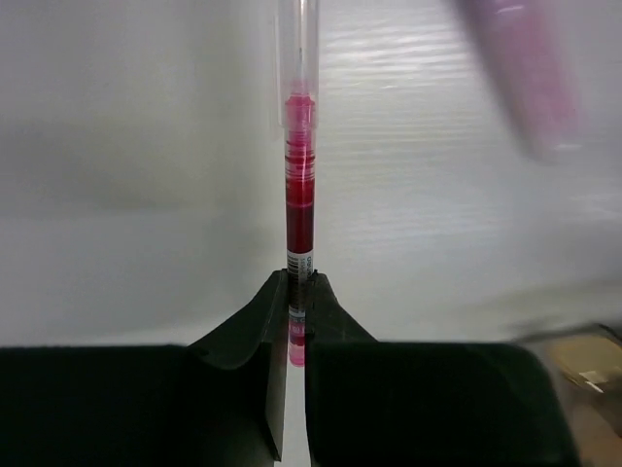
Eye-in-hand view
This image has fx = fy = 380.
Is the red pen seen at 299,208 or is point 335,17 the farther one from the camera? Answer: Point 335,17
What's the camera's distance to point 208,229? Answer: ~190 millimeters
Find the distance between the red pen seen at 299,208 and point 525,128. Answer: ~139 millimeters
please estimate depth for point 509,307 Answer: ~243 millimeters
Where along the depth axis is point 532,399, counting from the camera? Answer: ~31 millimeters
